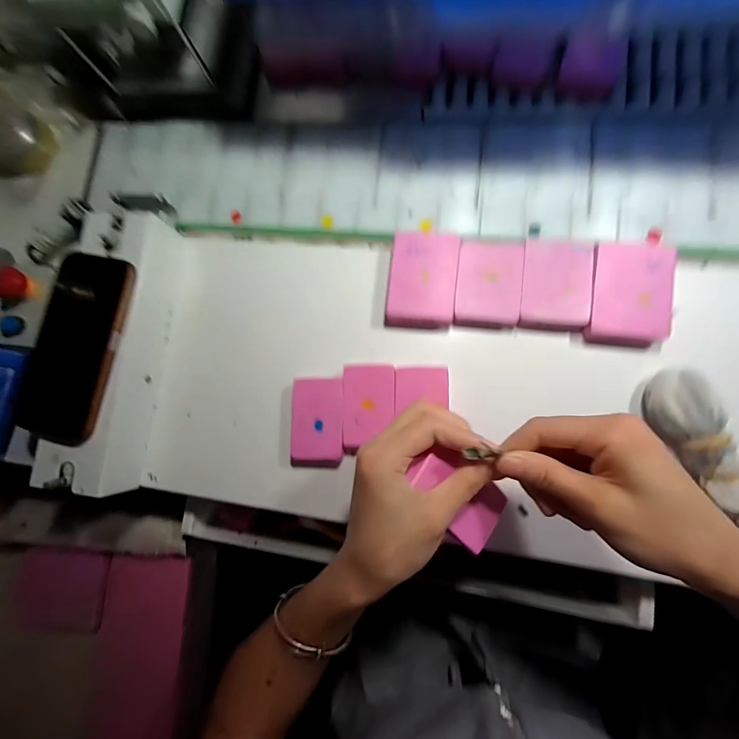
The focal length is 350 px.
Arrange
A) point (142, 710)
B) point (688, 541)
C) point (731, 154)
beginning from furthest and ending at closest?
point (142, 710)
point (731, 154)
point (688, 541)

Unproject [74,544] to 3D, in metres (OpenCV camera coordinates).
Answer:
(-0.338, 0.201, 0.404)

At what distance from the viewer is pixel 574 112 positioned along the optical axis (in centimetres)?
32.9

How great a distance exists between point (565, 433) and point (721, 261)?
25.5 cm

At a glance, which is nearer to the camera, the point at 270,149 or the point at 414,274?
the point at 414,274

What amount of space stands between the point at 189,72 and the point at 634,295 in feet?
1.554

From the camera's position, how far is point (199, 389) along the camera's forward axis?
0.345m

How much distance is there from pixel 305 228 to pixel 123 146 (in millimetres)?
240

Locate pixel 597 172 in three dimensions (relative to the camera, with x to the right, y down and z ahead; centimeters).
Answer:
(20.0, -17.3, 31.0)

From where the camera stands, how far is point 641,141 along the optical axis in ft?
1.010

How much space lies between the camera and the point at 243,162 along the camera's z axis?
36.4 centimetres

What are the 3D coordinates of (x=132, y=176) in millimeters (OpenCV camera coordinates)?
(-252, -206, 375)

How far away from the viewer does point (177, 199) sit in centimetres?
35.8

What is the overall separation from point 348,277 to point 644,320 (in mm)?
251

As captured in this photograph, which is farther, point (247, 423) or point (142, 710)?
point (142, 710)

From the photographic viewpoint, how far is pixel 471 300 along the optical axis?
30.4cm

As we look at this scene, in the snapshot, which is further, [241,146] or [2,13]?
[2,13]

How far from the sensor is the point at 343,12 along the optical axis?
0.328m

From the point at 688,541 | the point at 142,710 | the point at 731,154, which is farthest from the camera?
the point at 142,710

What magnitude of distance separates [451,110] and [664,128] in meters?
0.189

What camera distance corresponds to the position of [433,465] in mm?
213

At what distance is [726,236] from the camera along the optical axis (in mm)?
293

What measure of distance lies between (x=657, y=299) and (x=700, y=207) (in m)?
0.096
